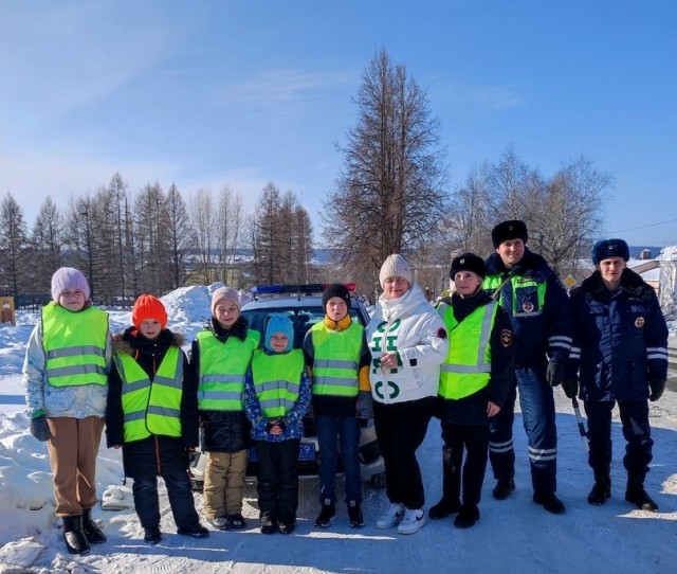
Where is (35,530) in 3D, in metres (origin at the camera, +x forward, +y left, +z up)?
(3.69, 2.21, -1.77)

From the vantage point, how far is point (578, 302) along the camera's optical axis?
13.4 feet

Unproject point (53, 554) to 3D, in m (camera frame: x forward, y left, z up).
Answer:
(3.37, 1.90, -1.78)

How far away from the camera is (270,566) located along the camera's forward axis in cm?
326

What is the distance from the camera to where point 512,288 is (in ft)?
13.4

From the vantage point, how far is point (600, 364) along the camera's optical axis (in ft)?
12.8

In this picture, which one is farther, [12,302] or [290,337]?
[12,302]

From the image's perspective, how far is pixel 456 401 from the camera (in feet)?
12.1

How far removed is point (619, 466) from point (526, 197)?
39165 millimetres

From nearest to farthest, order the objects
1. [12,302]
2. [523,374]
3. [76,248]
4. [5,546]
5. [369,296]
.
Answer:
[5,546], [523,374], [12,302], [369,296], [76,248]

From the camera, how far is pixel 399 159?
24.7m

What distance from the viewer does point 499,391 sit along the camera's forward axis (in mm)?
3652

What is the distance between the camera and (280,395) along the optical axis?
12.3ft

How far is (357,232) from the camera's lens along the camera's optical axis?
79.8ft

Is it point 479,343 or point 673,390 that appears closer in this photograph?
point 479,343

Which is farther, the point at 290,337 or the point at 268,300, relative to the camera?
the point at 268,300

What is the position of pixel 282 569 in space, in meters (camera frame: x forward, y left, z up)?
(3.22, 0.35, -1.79)

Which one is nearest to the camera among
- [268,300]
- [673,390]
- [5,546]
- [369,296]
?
[5,546]

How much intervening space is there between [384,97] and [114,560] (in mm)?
24440

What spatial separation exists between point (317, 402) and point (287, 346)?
48 cm

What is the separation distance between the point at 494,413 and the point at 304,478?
156 centimetres

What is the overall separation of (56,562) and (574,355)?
393 cm

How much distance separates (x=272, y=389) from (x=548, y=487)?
2.28m
